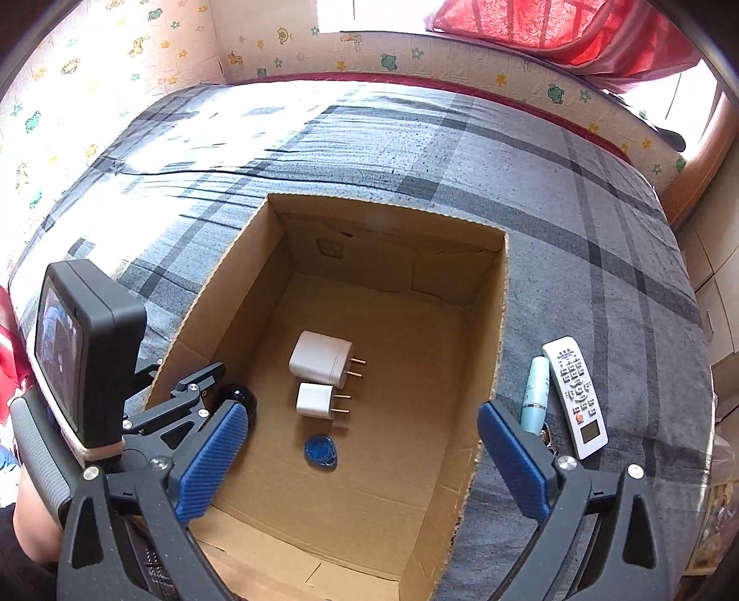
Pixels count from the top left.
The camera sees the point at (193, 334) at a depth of 19cm.
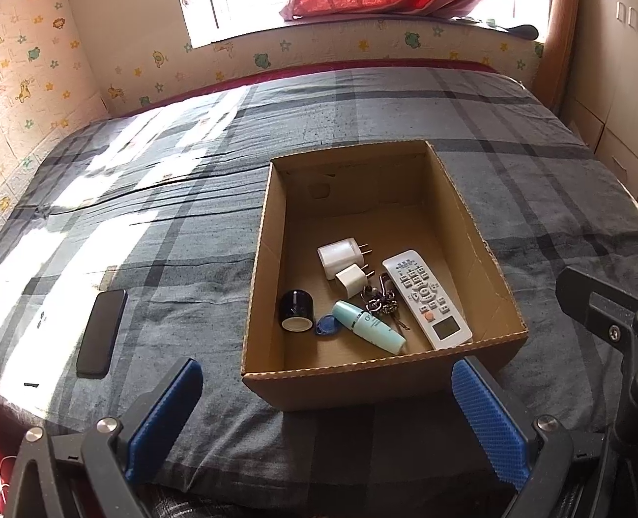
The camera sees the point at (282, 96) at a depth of 84cm.
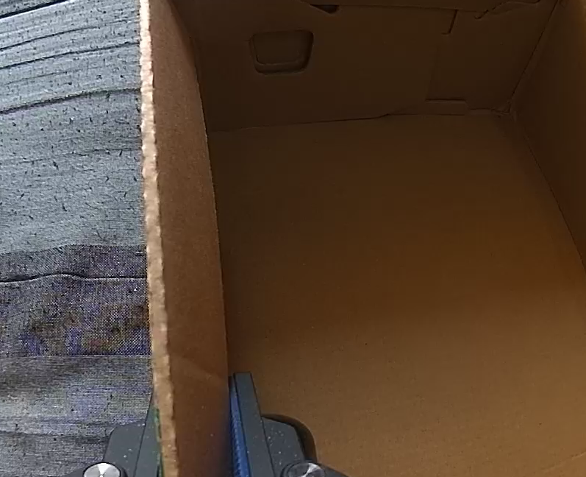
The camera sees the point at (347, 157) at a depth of 24cm.
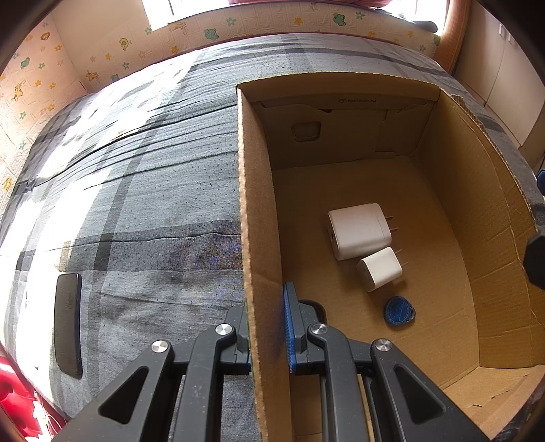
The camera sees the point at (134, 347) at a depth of 16cm.
